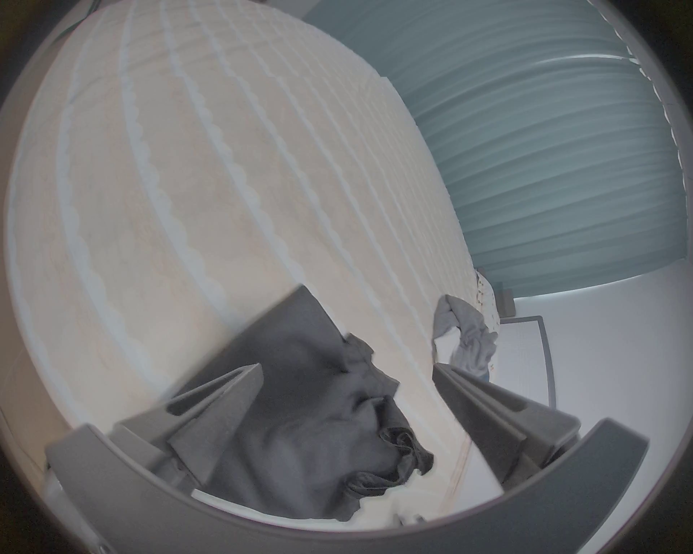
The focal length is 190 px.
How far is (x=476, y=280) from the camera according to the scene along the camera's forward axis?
1.110 meters

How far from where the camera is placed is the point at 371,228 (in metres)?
0.302

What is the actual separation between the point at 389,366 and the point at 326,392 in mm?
142

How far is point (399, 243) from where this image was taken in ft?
1.197

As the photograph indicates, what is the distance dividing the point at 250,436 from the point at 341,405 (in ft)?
0.317

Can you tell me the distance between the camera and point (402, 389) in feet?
0.967

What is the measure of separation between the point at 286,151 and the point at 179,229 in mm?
158

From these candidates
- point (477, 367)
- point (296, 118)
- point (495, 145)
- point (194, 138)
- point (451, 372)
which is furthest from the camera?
point (495, 145)

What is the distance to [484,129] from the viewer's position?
864mm

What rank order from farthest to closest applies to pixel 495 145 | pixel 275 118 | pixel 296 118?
pixel 495 145 → pixel 296 118 → pixel 275 118

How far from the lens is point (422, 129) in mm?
1094

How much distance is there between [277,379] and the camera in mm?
143

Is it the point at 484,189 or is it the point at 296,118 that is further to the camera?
the point at 484,189

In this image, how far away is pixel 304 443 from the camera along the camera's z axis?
139mm

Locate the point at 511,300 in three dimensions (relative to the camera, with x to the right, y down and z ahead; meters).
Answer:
(1.405, 0.201, 1.249)

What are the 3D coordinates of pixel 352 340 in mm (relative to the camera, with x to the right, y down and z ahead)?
(8, 74, 212)

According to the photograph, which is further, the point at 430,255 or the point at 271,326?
the point at 430,255

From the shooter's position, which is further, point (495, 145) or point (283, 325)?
point (495, 145)

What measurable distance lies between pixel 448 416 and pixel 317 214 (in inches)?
26.26

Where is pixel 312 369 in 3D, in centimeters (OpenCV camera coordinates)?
(-3.1, 8.8, 16.7)

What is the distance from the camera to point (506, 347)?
959 millimetres

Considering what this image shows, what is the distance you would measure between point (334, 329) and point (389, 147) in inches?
19.71

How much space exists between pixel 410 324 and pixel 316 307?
0.748 ft
